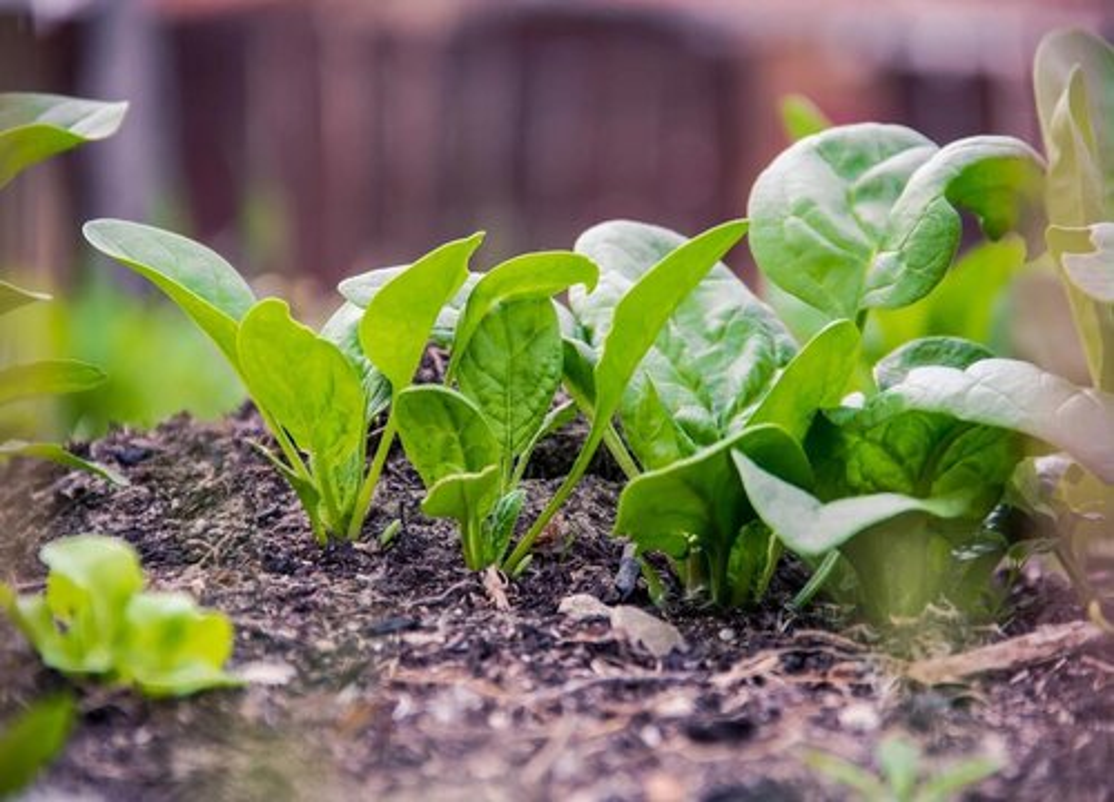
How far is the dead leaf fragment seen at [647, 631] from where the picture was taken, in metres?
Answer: 0.528
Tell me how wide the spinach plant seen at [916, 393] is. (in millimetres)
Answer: 95
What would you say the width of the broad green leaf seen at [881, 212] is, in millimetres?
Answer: 50
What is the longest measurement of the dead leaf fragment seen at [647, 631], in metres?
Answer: 0.020
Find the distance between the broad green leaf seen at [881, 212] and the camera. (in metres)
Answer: 0.595
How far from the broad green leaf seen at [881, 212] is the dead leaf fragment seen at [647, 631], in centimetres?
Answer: 14.3
